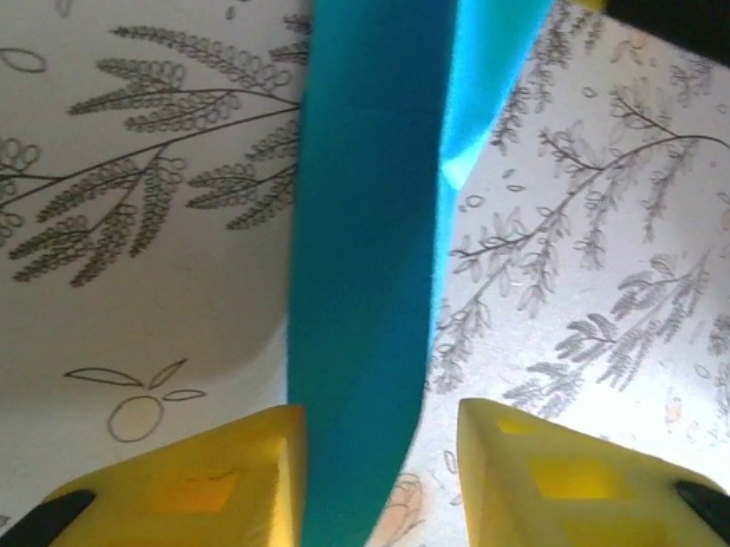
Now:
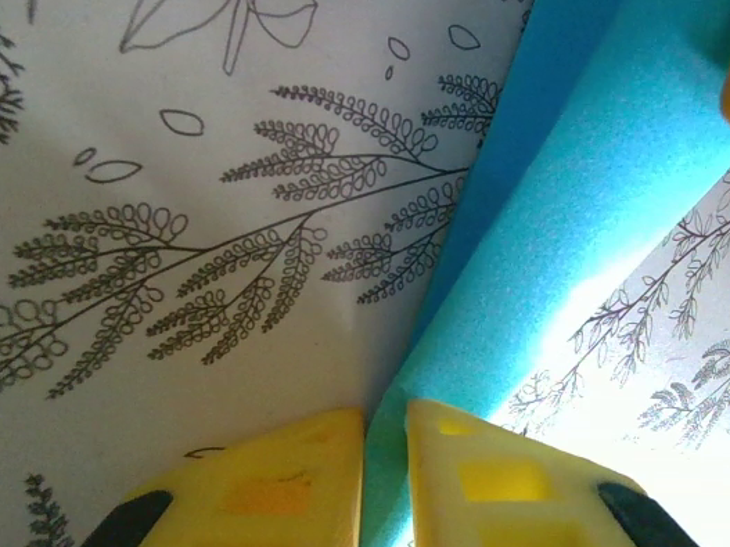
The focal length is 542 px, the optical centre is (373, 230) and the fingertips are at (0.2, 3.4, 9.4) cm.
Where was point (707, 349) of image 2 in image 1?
[622, 280]
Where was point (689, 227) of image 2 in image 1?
[581, 160]
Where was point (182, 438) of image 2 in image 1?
[60, 357]
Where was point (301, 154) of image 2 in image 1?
[148, 89]
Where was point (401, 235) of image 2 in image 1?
[264, 165]
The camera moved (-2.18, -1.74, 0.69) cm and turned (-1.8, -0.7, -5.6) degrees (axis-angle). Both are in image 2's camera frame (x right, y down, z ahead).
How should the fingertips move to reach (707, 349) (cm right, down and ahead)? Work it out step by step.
Match in image 1: (622, 280)
Lens distortion: small
With the camera's turn undone = (622, 280) rotated by (1.8, 0.7, 5.6) degrees = (624, 288)
Parallax in x = 624 - 707 = -83 px
Pixels from centre = 624 - 373 = 251 px
Depth = (focal length × move right - pixels from centre × move ahead) / parallax = (542 × (-2.18) - 251 × 0.69) / (-83) = (-1181.56 - 173.19) / (-83) = -1354.75 / (-83) = 16.3 cm
Right of the camera ≈ 10.2 cm
Down from the camera ≈ 3.6 cm
Offset = (right, down, depth) - fingertips = (10.2, 3.6, 16.3) - (0.2, 3.4, 9.4) = (10.0, 0.2, 6.9) cm
Between the fingers? no
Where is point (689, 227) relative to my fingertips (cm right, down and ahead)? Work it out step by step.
Match in image 1: (581, 160)
Lens distortion: small
With the camera's turn undone = (581, 160) rotated by (1.8, 0.7, 5.6) degrees = (596, 163)
Parallax in x = 596 - 689 = -93 px
Pixels from centre = 596 - 373 = 223 px
Depth = (focal length × move right - pixels from centre × move ahead) / parallax = (542 × (-2.18) - 223 × 0.69) / (-93) = (-1181.56 - 153.87) / (-93) = -1335.43 / (-93) = 14.4 cm
Right of the camera = (x - centre x) × depth / focal length = (689 - 373) × 14.4 / 542 = 8.4 cm
Down from the camera = (y - centre y) × depth / focal length = (227 - 230) × 14.4 / 542 = -0.1 cm
Offset = (right, down, depth) - fingertips = (8.4, -0.1, 14.4) - (0.2, 3.4, 9.4) = (8.2, -3.5, 5.0) cm
Between the fingers? no
